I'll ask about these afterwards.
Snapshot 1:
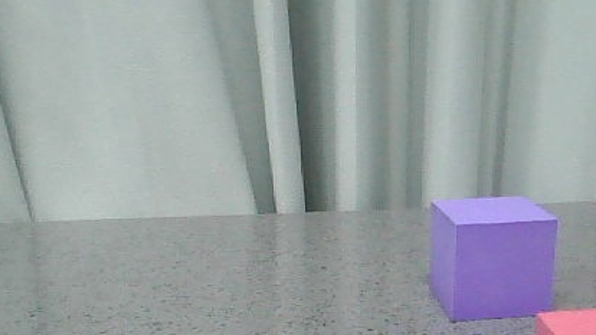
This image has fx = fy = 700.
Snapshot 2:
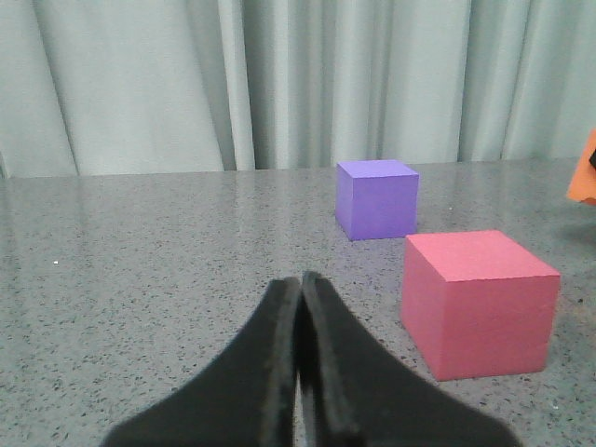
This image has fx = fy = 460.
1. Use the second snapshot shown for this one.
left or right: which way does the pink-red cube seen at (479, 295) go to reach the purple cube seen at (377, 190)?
left
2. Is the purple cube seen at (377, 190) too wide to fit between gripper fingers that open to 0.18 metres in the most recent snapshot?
nope
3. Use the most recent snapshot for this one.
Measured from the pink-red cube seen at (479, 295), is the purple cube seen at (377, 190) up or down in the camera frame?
up
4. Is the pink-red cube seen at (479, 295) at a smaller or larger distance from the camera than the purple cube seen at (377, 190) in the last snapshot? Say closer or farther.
closer
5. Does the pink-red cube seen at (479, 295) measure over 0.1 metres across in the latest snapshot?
nope
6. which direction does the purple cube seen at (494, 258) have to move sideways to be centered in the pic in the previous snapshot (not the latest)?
left
